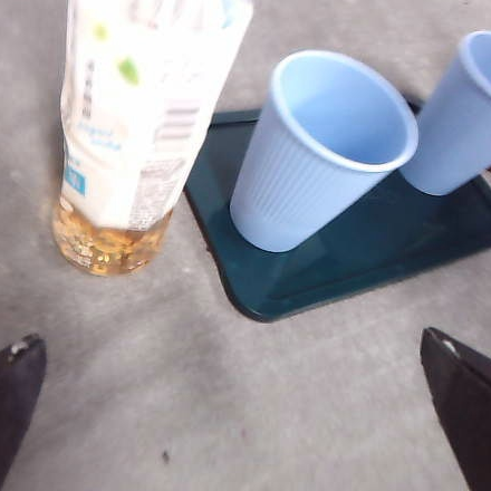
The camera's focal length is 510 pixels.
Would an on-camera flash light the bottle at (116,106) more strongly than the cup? yes
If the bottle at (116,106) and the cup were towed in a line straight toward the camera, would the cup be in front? no
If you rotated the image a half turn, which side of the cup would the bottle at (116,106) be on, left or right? right
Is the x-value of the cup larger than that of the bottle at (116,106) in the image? yes
